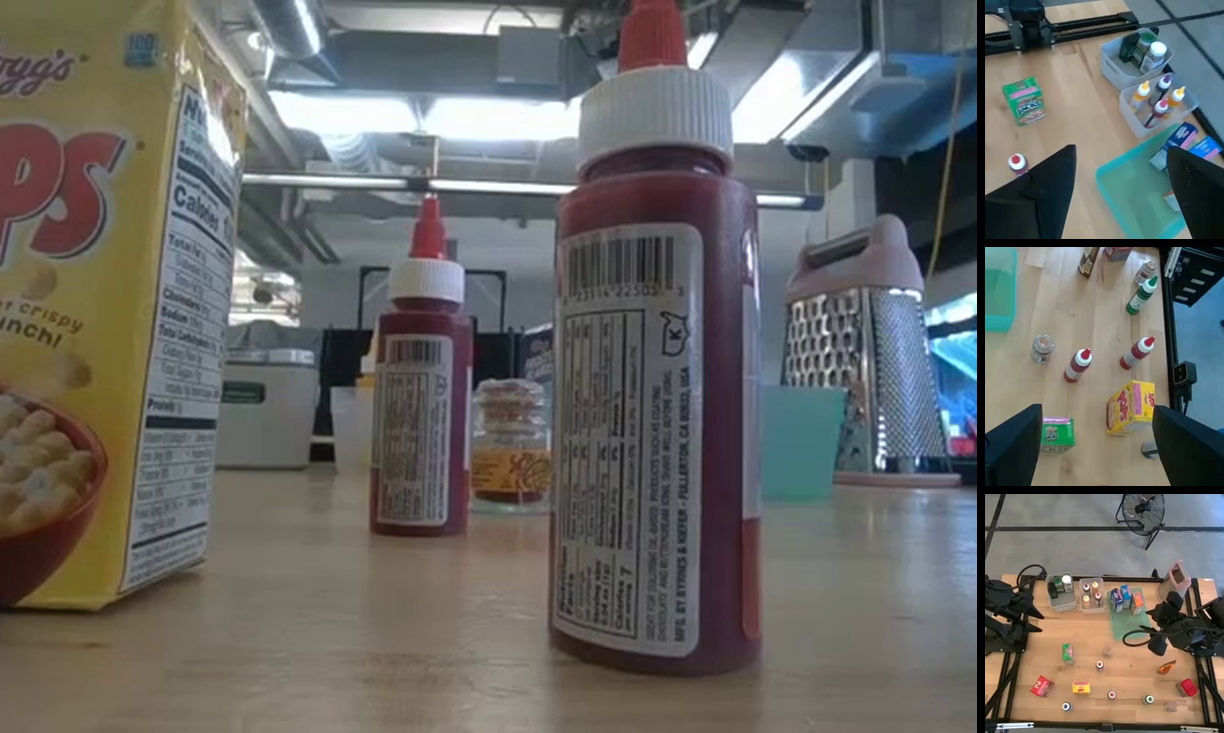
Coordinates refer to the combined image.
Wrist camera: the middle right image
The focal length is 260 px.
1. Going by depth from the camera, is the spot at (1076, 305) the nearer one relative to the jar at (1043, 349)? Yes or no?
No.
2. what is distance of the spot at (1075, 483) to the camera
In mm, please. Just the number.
454
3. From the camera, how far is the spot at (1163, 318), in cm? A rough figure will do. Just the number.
70
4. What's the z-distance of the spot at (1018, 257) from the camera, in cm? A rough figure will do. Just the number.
61
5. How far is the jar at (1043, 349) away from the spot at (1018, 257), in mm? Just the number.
283
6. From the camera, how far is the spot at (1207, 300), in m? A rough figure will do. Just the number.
2.09
